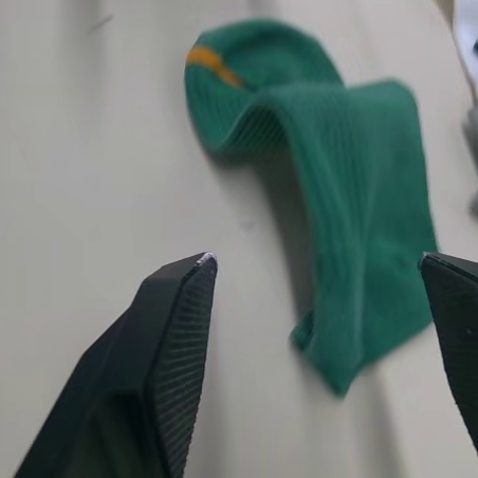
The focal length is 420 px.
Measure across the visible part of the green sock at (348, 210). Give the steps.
Physical size ≈ 15.8 cm
Endpoints: (262, 21), (407, 338)
Apparent size = √((407 - 262)² + (338 - 21)²) = 349 px
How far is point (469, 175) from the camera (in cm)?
21.3
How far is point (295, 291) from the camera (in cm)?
15.5
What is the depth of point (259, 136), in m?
0.16
